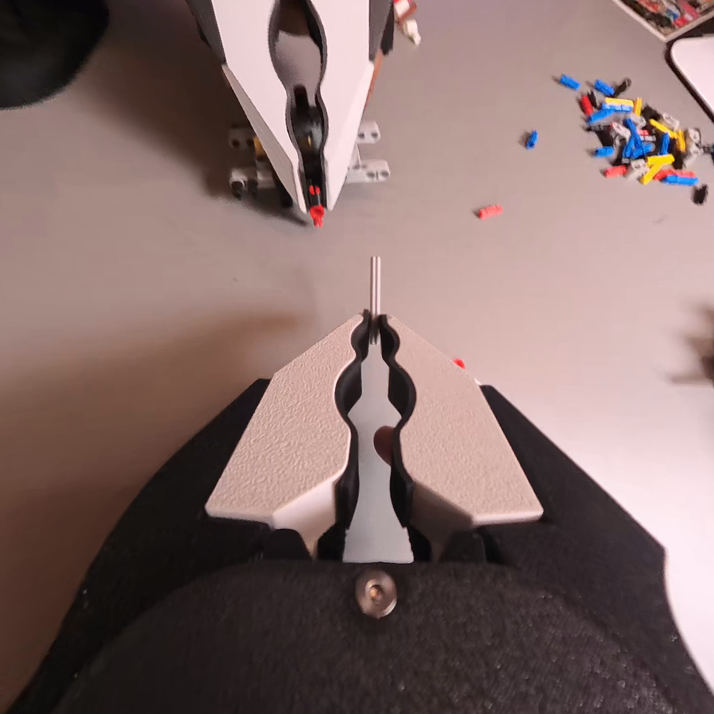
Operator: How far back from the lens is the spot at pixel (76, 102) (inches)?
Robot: around 8.7in
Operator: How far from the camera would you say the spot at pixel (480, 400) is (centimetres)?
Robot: around 8.8cm
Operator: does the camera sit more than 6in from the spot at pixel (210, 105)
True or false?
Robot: true
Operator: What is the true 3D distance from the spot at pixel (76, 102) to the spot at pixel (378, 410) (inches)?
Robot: around 10.3in
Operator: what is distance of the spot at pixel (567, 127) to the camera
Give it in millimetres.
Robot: around 243mm
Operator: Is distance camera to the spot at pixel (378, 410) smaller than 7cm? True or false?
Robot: false
